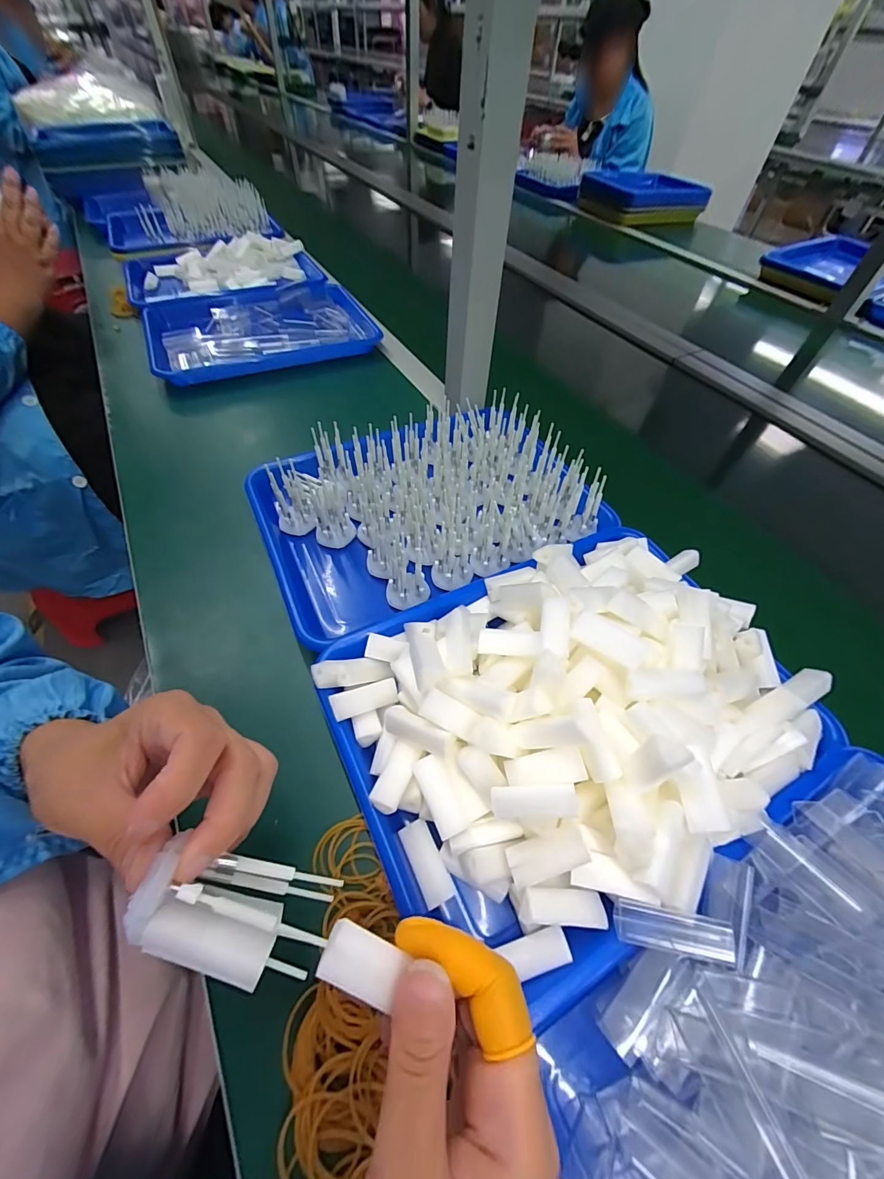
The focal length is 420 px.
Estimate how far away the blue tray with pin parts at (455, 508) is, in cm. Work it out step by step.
Endpoints: (285, 605), (598, 470)
Actual span ≈ 35.3 cm
Apparent span = √((598 - 285)² + (605 - 470)²) = 341 px
Depth = focal length × actual span / apparent span = 420 × 35.3 / 341 = 43.5 cm
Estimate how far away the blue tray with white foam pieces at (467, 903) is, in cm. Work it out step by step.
Endpoints: (526, 1001), (843, 725)
Actual span ≈ 28.7 cm
Apparent span = √((843 - 526)² + (1001 - 725)²) = 420 px
Depth = focal length × actual span / apparent span = 420 × 28.7 / 420 = 28.7 cm
